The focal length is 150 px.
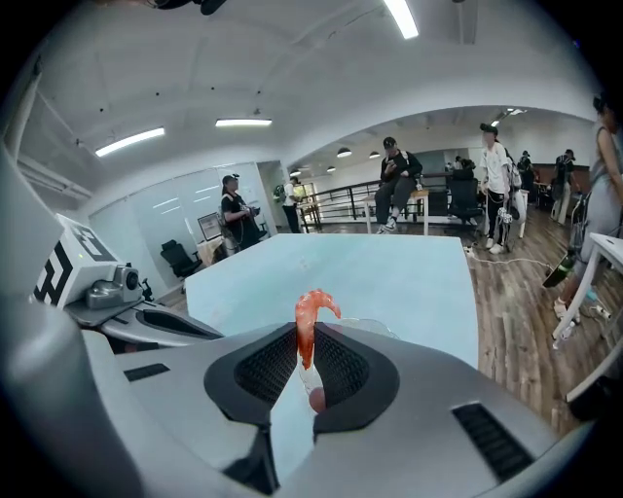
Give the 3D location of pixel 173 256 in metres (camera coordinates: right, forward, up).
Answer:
(-2.604, 2.201, -0.133)

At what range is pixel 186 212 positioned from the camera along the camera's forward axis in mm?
2412

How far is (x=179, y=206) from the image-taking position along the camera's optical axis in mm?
2303

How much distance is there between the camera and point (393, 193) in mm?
1730

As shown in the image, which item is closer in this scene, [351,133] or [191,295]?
[191,295]

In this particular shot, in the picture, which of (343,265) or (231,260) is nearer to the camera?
(343,265)

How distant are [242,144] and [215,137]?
655 millimetres

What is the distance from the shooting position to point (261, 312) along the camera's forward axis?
0.364 metres

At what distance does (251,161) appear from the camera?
3.129 m

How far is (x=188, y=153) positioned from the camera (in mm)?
2194

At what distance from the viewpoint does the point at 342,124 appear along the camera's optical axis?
2.373 metres

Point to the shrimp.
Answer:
[309,326]

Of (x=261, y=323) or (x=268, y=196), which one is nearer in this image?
(x=261, y=323)

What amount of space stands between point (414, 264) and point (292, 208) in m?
2.886

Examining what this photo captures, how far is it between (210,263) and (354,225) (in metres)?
2.959

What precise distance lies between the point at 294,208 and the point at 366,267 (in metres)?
2.812

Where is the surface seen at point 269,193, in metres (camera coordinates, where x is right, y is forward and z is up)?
(-1.156, 3.879, 1.575)

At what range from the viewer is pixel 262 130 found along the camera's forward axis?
3067mm
